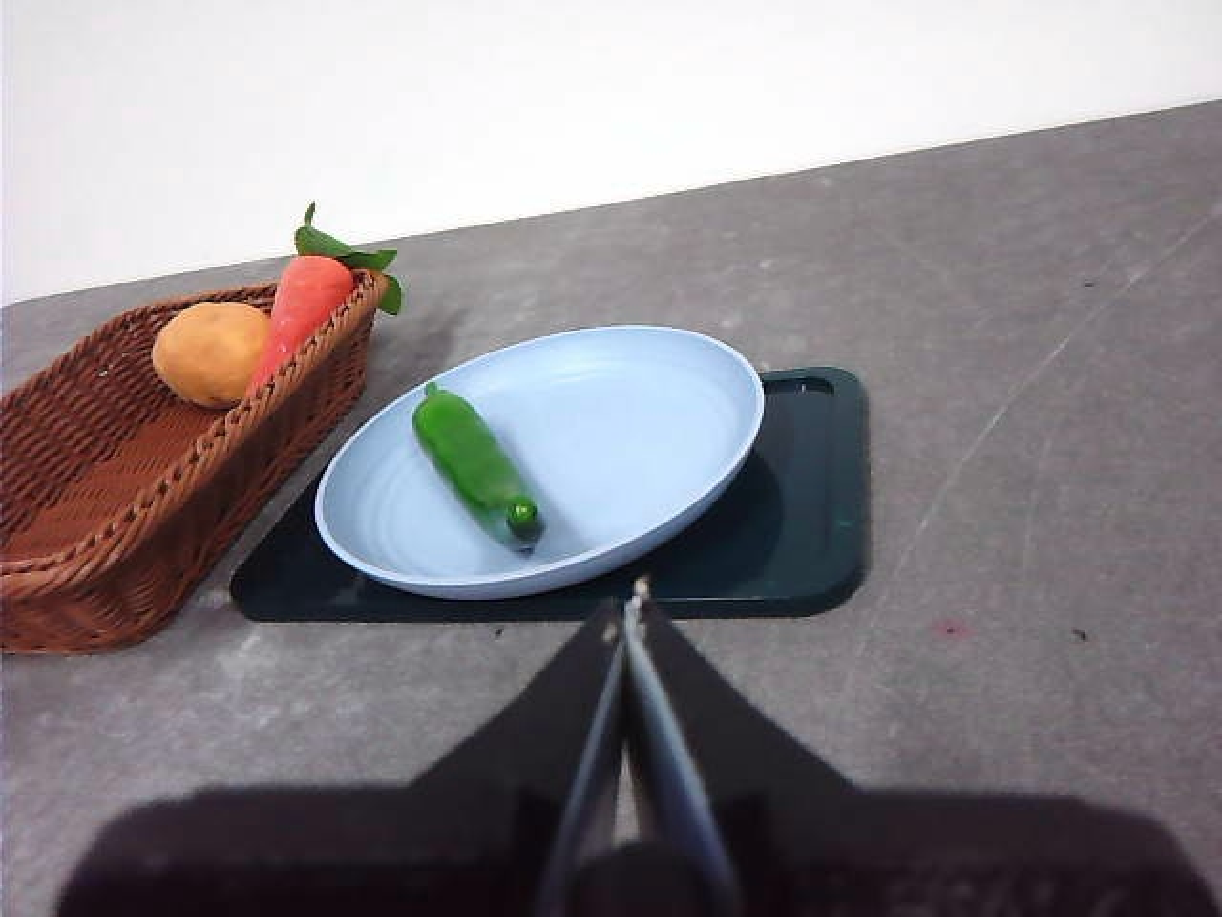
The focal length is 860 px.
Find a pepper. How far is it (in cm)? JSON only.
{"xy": [464, 449], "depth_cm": 36.5}
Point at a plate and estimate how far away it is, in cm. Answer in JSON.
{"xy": [625, 425], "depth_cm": 40.5}
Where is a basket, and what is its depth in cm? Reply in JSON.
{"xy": [104, 453], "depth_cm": 50.3}
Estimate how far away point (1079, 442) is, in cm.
33.7
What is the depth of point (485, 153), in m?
0.738
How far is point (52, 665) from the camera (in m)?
0.364
